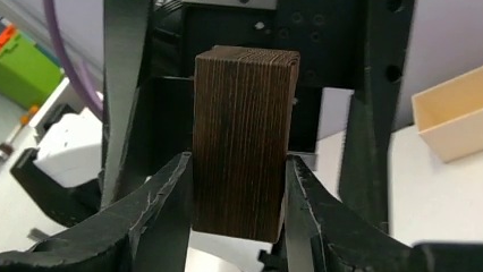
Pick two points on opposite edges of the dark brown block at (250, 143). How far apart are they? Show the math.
Actual span ≈ 3.0 cm
Opposite edges: (192, 138), (287, 147)
Span in pixels = √((287 − 192)² + (147 − 138)²) = 95 px
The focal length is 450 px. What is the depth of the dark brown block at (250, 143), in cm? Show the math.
Depth = focal length × actual span ÷ span in pixels = 450 × 3.0 ÷ 95 = 14.2 cm
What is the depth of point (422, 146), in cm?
65.4
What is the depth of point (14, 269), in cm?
4.4
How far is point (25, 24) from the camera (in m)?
0.691
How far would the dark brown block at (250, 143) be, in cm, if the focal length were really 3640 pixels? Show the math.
Depth = focal length × actual span ÷ span in pixels = 3640 × 3.0 ÷ 95 = 114.9 cm
